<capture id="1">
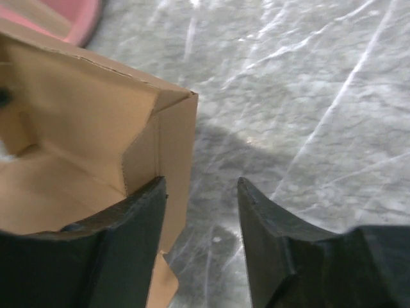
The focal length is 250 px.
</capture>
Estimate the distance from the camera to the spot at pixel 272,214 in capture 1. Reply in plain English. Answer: The camera is 9.1 cm from the spot at pixel 272,214 in capture 1.
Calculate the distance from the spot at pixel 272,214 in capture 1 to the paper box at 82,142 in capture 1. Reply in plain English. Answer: Looks like 20.7 cm.
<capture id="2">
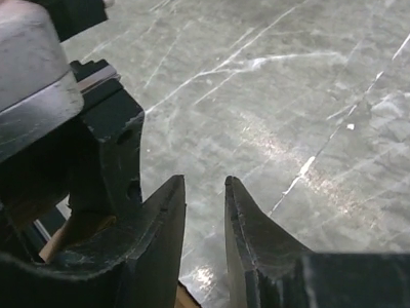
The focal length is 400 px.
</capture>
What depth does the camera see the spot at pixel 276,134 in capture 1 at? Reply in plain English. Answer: About 26.3 cm from the camera.
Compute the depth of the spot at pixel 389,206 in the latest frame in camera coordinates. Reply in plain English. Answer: The spot at pixel 389,206 in the latest frame sits about 32.4 cm away.
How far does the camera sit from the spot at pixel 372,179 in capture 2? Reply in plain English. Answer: The camera is 33.6 cm from the spot at pixel 372,179 in capture 2.
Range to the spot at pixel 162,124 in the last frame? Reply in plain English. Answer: The camera is 44.3 cm from the spot at pixel 162,124 in the last frame.
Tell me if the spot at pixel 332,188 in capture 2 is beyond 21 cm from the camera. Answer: Yes.
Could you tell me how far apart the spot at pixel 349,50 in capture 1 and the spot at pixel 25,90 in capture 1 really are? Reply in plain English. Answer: Around 31.4 cm, point to point.
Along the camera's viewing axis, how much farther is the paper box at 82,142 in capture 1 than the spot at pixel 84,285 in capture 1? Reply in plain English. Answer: 17.6 cm more distance.
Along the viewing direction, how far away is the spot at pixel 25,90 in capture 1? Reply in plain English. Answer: I'd say 23.4 cm.
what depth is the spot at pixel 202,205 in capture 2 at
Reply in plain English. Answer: Roughly 39.1 cm.
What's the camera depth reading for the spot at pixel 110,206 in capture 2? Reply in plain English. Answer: 16.1 cm or so.
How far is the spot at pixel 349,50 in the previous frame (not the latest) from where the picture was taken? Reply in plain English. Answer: I'd estimate 24.7 cm.
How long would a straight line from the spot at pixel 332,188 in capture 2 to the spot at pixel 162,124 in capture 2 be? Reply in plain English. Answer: Looks like 19.4 cm.
